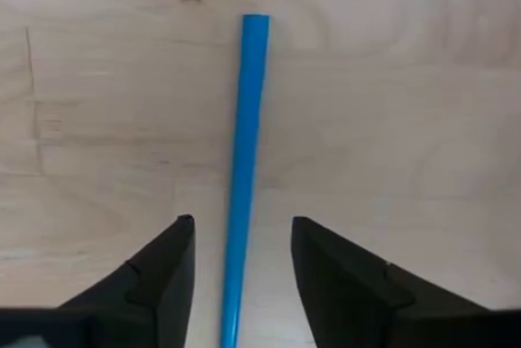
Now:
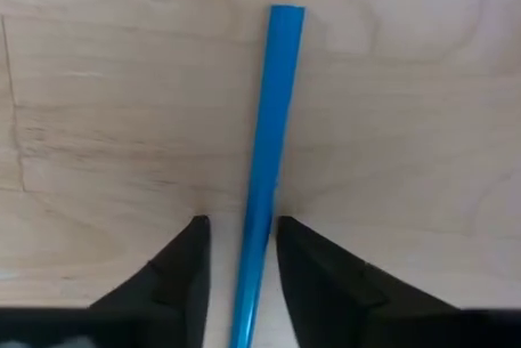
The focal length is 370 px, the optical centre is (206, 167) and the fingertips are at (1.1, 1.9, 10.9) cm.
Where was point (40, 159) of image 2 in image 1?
[57, 146]
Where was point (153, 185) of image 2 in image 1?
[152, 165]
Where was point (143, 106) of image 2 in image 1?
[142, 99]
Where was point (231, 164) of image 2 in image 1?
[216, 146]
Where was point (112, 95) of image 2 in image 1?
[117, 91]
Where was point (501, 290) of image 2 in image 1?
[443, 245]
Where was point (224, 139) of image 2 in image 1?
[208, 126]
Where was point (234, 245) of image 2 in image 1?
[222, 216]
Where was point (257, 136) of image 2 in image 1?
[236, 121]
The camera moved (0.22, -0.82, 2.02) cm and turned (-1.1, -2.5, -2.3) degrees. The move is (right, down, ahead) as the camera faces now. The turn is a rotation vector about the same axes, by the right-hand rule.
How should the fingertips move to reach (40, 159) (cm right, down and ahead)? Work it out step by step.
Same point in image 1: (57, 146)
Lens distortion: small
Without the rotation = (57, 146) rotated by (1.1, 2.5, 2.3) degrees = (76, 134)
Disparity in x = 76 - 40 = 36 px
Pixels from centre = 76 - 206 = -130 px
Depth = (focal length * move right - pixels from centre * move ahead) / disparity = (370 * 0.22 - (-130) * 2.02) / 36 = (81.4 - (-262.6)) / 36 = 344 / 36 = 9.6 cm
Right of the camera = (x - centre x) * depth / focal length = (40 - 206) * 9.6 / 370 = -4.3 cm
Down from the camera = (y - centre y) * depth / focal length = (159 - 167) * 9.6 / 370 = -0.2 cm
From the fingertips = (right, down, depth) - fingertips = (-4.3, -0.2, 9.6) - (1.1, 1.9, 10.9) = (-5.4, -2.1, -1.3) cm
Between the fingers? no
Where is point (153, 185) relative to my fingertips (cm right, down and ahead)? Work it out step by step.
Same point in image 1: (152, 165)
Lens distortion: small
Without the rotation = (152, 165) rotated by (1.1, 2.5, 2.3) degrees = (169, 156)
Disparity in y = 156 - 185 = -29 px
Pixels from centre = 156 - 167 = -11 px
Depth = (focal length * move down - pixels from centre * move ahead) / disparity = (370 * (-0.82) - (-11) * 2.02) / (-29) = (-303.4 - (-22.22)) / (-29) = -281.18 / (-29) = 9.7 cm
Right of the camera = (x - centre x) * depth / focal length = (153 - 206) * 9.7 / 370 = -1.4 cm
Down from the camera = (y - centre y) * depth / focal length = (185 - 167) * 9.7 / 370 = 0.5 cm
From the fingertips = (right, down, depth) - fingertips = (-1.4, 0.5, 9.7) - (1.1, 1.9, 10.9) = (-2.5, -1.4, -1.2) cm
Between the fingers? maybe
